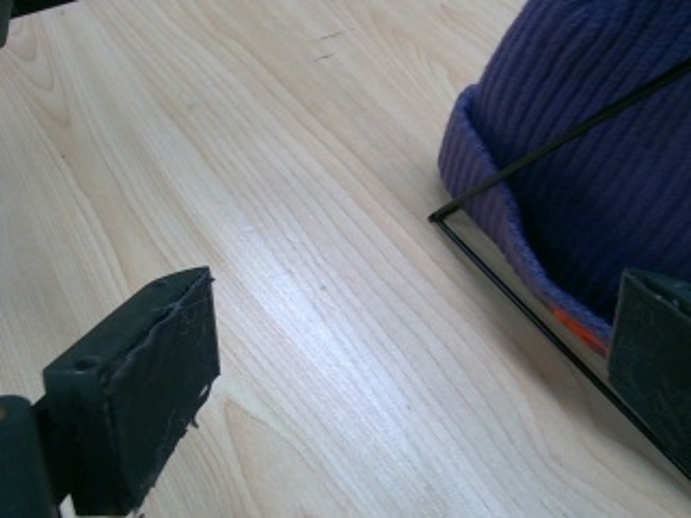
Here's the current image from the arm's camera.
A straight line from the surface at [154, 400] to the surface at [26, 225] would be 23.7cm long.
The surface at [372, 355] appears at a camera distance of 21.4cm.
The vector from the surface at [20, 292] to the surface at [275, 452] has a length of 15.0cm.
